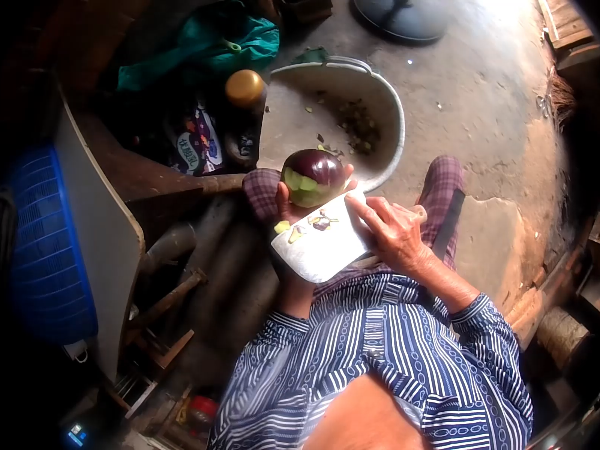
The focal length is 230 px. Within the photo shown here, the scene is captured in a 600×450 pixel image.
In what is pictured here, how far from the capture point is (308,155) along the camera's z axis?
0.313 meters

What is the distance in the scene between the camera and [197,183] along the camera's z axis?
44.1 centimetres

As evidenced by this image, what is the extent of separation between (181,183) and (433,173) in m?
0.541

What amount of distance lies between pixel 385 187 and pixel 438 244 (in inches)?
16.64

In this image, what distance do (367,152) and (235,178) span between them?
0.467 metres

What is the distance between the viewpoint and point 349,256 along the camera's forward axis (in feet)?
0.938

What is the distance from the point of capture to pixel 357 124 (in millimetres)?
752

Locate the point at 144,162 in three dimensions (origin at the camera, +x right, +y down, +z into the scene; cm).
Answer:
(-30.0, -12.4, 35.9)

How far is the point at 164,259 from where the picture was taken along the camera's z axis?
0.743 m

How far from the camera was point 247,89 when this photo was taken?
0.616 m

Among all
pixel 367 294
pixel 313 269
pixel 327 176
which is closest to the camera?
pixel 313 269

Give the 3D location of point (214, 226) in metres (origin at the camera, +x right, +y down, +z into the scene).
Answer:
(-0.368, 0.003, 0.947)

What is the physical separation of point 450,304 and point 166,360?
3.932ft

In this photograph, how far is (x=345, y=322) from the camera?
301mm

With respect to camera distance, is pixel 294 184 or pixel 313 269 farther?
pixel 294 184

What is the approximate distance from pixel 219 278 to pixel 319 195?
858 millimetres

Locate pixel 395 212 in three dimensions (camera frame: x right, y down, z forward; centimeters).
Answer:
(12.7, -1.8, 28.9)

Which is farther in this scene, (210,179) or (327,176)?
(210,179)

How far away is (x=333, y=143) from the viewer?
75.6 centimetres

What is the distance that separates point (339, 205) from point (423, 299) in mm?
231

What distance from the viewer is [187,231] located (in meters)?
0.937

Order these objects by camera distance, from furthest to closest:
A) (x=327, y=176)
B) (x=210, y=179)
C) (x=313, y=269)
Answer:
1. (x=210, y=179)
2. (x=327, y=176)
3. (x=313, y=269)

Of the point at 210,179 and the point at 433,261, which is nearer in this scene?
the point at 433,261
